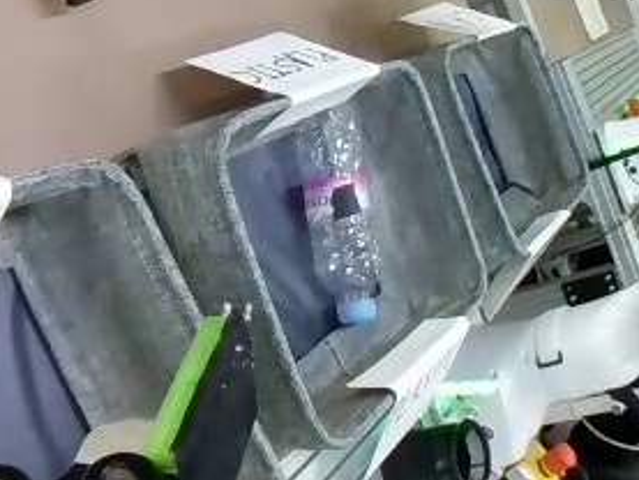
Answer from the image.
Between the surface at 5,148 and the surface at 635,121, what's closest to the camera?
(A) the surface at 5,148
(B) the surface at 635,121
-> A
Is the surface at 349,391 farther from the camera than the surface at 621,125?
(A) No
(B) Yes
-> A
Estimate the true distance between the surface at 19,416 and the surface at 635,121.
(A) 5002 mm
(B) 22744 mm
(C) 2346 mm
(D) 10666 mm
-> C
Is the separation between the surface at 254,15 and the camera under 1000 mm?
(A) Yes
(B) No
-> A
I need the actual distance from the surface at 5,148 to the surface at 621,125, not the on-screen one.
(A) 1291 mm
(B) 2281 mm
-> B
Tell me the distance between the surface at 349,391 and the surface at 116,111.
(A) 125 mm
(B) 1290 mm
(C) 593 mm
(D) 272 mm
-> D
What distance separates the surface at 116,111 from the camera?
(A) 275 mm
(B) 572 mm
-> B
